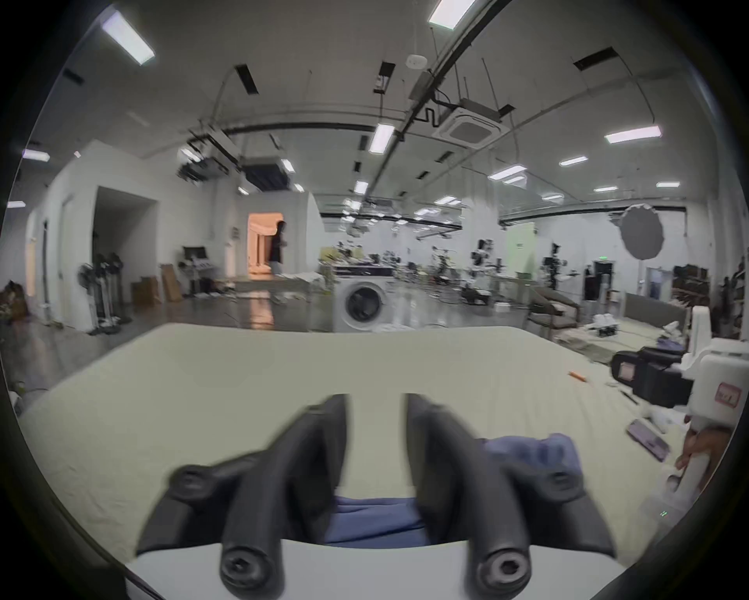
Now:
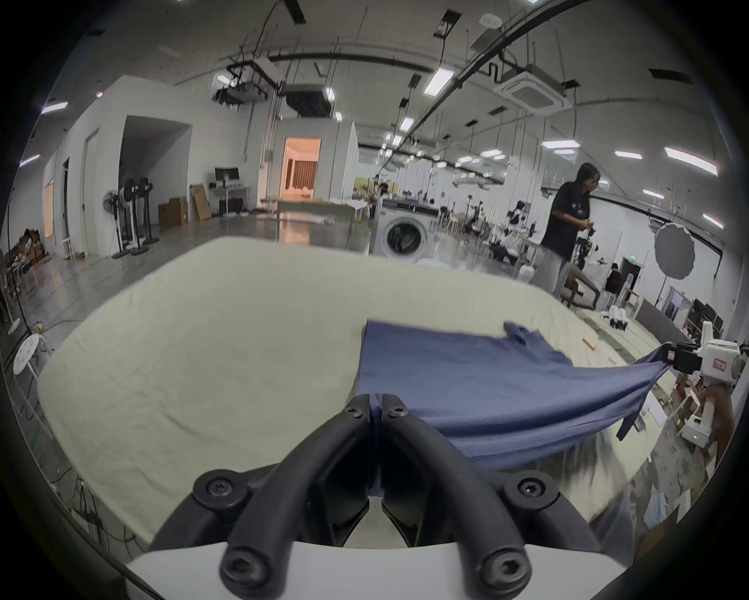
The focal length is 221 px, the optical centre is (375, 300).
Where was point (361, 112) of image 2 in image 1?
[319, 181]
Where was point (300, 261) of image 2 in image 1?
[231, 347]
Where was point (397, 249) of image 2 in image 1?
[361, 317]
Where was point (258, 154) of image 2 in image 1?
[224, 231]
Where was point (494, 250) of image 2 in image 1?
[466, 295]
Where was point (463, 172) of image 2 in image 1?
[424, 224]
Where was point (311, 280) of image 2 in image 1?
[233, 369]
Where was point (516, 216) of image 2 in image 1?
[480, 256]
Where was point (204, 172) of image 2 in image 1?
[173, 251]
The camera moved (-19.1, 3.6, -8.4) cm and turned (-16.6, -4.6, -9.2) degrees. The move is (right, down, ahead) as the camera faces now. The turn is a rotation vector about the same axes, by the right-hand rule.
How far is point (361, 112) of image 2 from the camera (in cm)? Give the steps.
Same point in image 1: (319, 181)
Lens distortion: too large to triangulate
Depth: about 659.3 cm
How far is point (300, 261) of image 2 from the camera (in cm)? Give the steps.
Same point in image 1: (231, 347)
Lens distortion: too large to triangulate
Depth: about 85.7 cm
